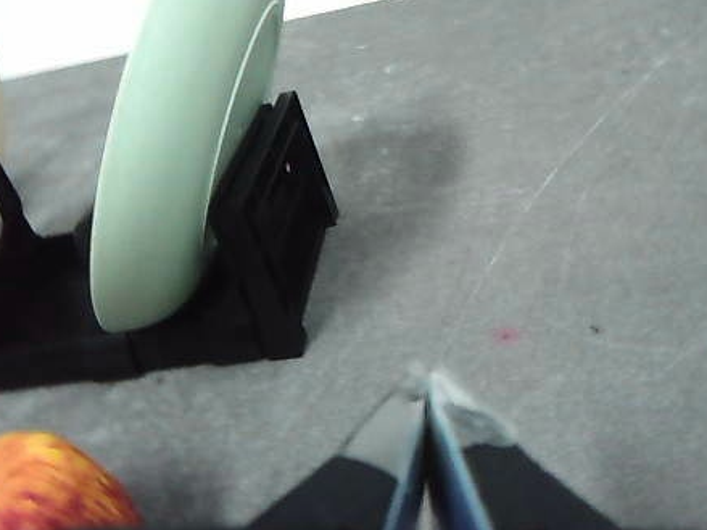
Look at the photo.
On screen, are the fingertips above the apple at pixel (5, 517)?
yes

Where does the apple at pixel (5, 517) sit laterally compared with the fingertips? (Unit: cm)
11.6 centimetres to the left

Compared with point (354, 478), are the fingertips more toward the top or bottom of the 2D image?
top

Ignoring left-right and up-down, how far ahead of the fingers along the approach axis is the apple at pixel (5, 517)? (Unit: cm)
4.5 centimetres

